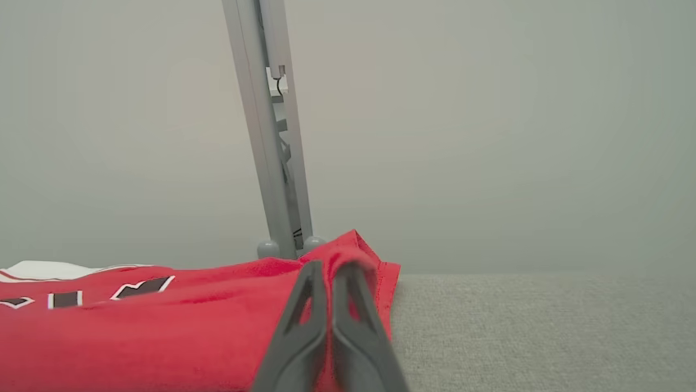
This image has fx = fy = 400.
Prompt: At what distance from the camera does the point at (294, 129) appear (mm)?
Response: 562 millimetres

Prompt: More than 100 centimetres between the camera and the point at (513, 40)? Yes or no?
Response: no

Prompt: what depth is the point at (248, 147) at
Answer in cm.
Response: 57.0 centimetres

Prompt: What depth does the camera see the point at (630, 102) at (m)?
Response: 0.493 metres

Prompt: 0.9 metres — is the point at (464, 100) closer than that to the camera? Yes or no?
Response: yes

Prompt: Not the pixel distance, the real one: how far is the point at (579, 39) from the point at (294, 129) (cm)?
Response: 35.0 centimetres

